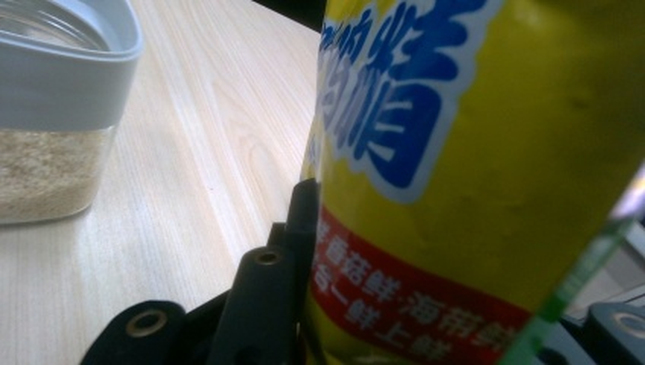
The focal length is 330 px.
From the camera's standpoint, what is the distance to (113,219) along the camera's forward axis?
0.606 feet

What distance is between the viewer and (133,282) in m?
0.169

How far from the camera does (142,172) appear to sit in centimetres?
21.7

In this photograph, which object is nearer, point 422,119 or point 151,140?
point 422,119

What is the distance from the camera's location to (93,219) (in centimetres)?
17.8

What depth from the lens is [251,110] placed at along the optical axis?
0.341m

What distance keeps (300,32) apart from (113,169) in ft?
1.503

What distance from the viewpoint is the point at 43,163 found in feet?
0.479

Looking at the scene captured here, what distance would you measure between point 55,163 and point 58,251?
4.4 centimetres

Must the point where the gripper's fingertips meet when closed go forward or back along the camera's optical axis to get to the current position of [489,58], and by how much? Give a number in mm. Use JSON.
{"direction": "back", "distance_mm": 70}

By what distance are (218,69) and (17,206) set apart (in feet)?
0.808

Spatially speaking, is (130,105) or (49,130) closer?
(49,130)

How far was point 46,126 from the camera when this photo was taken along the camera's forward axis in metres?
0.120

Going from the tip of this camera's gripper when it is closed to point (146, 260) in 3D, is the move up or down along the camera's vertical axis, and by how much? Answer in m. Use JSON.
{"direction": "down", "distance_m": 0.034}

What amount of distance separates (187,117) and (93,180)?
0.123 m

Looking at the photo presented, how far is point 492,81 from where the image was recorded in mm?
43

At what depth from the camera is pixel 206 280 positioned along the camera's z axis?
0.626 feet

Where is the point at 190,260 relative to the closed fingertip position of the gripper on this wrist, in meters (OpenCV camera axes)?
(-0.086, 0.037, 0.082)

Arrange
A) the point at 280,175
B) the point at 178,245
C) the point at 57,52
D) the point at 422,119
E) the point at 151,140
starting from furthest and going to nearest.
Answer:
the point at 280,175 → the point at 151,140 → the point at 178,245 → the point at 57,52 → the point at 422,119

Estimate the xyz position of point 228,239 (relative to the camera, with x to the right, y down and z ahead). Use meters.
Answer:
(-0.062, 0.038, 0.221)

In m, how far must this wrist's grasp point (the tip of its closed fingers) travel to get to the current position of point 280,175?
0.191

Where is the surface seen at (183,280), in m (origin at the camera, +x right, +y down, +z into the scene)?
(-0.077, 0.054, 0.183)

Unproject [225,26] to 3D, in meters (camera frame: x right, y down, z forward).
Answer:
(-0.123, -0.203, 0.426)

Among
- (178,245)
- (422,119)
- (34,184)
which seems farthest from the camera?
(178,245)

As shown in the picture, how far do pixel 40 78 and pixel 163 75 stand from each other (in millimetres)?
207

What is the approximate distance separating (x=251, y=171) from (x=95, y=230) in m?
0.126

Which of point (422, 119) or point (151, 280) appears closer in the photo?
point (422, 119)
